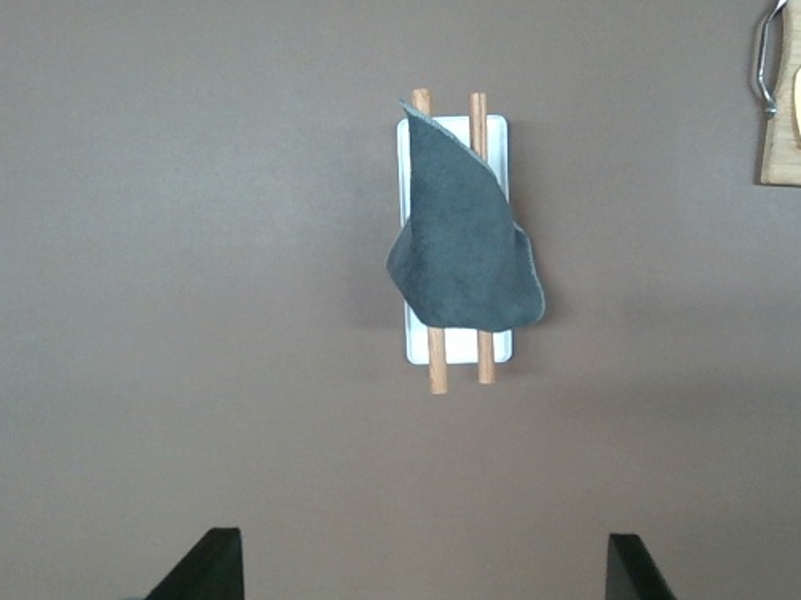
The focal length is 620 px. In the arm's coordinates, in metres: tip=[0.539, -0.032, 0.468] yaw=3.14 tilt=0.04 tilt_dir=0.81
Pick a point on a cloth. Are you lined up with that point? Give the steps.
Cloth: at (458, 262)
Going straight down, the gripper lands at: (469, 343)
Error right in the picture ≈ -0.004 m
Error up in the picture ≈ 0.080 m
Picture right, in the arm's axes = (cos(yaw), sin(yaw)) = (cos(3.14), sin(3.14)) = (-1.000, 0.002)
Picture up, in the arm's axes = (-sin(yaw), cos(yaw)) = (-0.002, -1.000)
Move = error right × picture right + error up × picture up = -0.004 × (-1.000, 0.002) + 0.080 × (-0.002, -1.000) = (0.004, -0.080) m
New position = tip + move = (0.539, -0.032) + (0.004, -0.080) = (0.543, -0.112) m
Distance to move = √(0.004² + (-0.080)²) = 0.080 m
Lined up (within 0.02 m)? 0.080 ≥ 0.02, so no
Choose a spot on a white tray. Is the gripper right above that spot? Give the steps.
White tray: at (463, 350)
Going straight down, the gripper lands at: (469, 343)
Error right in the picture ≈ -0.006 m
Error up in the picture ≈ -0.006 m
Picture right, in the arm's axes = (cos(yaw), sin(yaw)) = (cos(3.14), sin(3.14)) = (-1.000, 0.002)
Picture up, in the arm's axes = (-sin(yaw), cos(yaw)) = (-0.002, -1.000)
Move = error right × picture right + error up × picture up = -0.006 × (-1.000, 0.002) + (-0.006) × (-0.002, -1.000) = (0.006, 0.006) m
New position = tip + move = (0.539, -0.032) + (0.006, 0.006) = (0.545, -0.026) m
Distance to move = √(0.006² + 0.006²) = 0.008 m
Lined up (within 0.02 m)? 0.008 < 0.02, so yes
